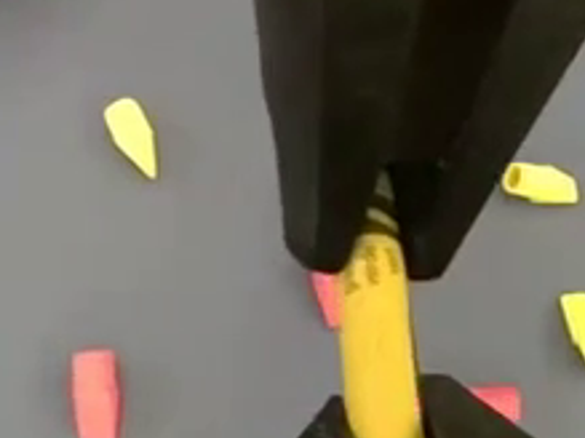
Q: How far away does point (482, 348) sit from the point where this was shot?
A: 0.25 meters
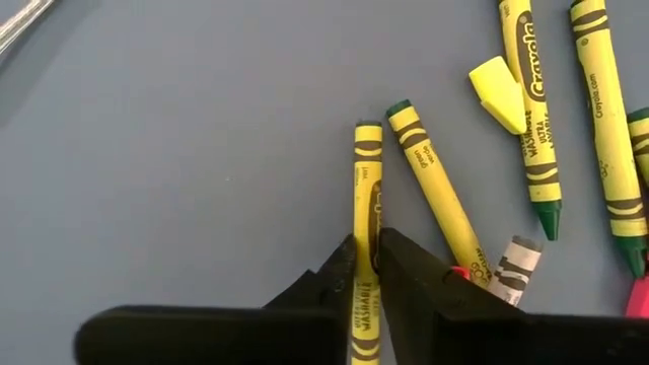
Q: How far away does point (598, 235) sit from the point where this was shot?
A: 0.10 meters
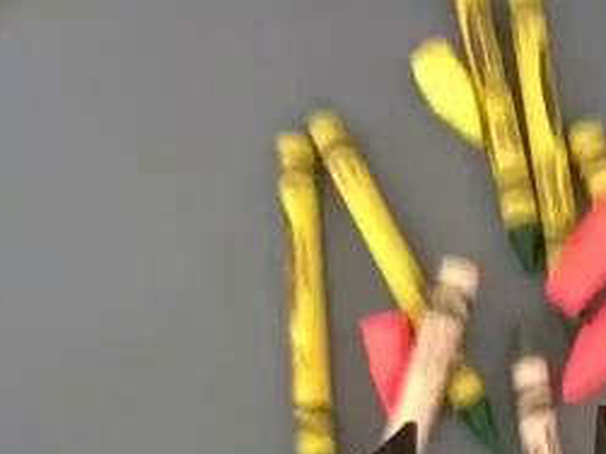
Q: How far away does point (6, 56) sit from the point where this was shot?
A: 0.23 meters
